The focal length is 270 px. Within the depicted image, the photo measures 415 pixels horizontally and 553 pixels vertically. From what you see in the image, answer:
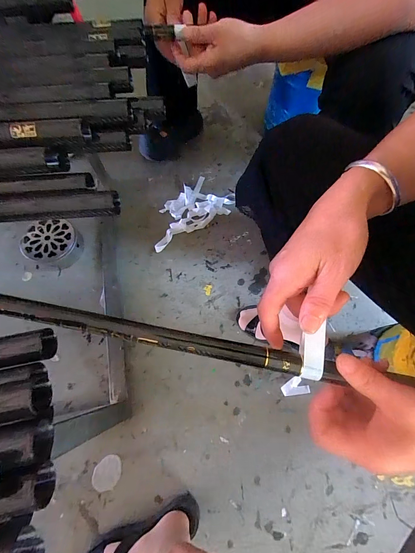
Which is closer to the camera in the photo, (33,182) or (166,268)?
(33,182)

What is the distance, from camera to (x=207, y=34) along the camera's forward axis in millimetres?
360

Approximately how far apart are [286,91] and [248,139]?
202 millimetres

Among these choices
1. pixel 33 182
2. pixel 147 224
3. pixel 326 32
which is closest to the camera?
pixel 33 182

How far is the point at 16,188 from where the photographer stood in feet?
0.741

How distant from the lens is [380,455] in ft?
0.672

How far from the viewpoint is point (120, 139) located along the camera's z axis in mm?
242

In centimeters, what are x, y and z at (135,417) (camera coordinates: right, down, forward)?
(-16.6, 32.1, 64.7)

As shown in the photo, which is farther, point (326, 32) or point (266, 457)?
point (266, 457)

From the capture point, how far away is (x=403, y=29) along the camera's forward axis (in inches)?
13.61

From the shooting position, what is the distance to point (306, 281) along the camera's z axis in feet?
0.734

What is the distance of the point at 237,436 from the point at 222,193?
0.660 meters

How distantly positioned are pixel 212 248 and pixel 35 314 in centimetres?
60.4

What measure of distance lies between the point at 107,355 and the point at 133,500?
30.6 centimetres

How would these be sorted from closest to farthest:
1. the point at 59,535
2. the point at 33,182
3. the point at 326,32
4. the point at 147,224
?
the point at 33,182 → the point at 326,32 → the point at 59,535 → the point at 147,224

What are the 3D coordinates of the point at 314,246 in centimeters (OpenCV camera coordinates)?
(8.6, -2.5, 21.8)

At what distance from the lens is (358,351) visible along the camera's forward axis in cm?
56.6

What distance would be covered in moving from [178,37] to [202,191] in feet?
1.593

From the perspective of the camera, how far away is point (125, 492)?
1.987ft

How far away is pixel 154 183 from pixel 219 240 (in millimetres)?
275

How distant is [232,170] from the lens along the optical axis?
88.3cm

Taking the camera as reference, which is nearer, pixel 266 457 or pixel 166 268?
pixel 266 457

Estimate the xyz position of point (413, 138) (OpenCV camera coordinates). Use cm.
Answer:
(18.6, -12.5, 24.0)
